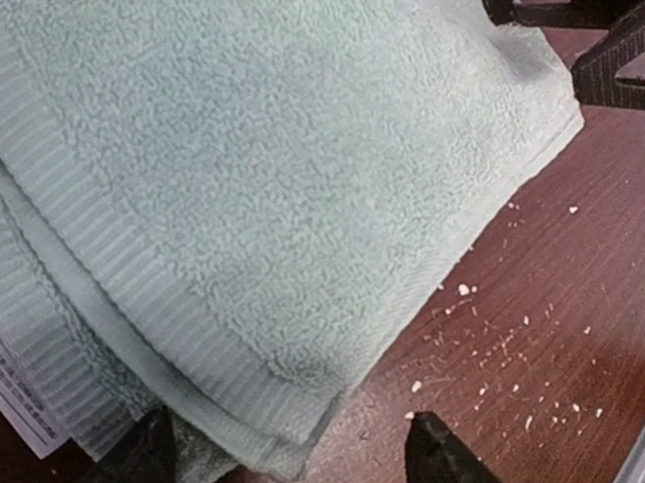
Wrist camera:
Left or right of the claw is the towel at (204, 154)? left
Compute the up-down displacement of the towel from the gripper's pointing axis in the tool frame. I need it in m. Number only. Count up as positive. +0.056
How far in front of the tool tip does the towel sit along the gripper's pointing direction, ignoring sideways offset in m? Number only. 0.029
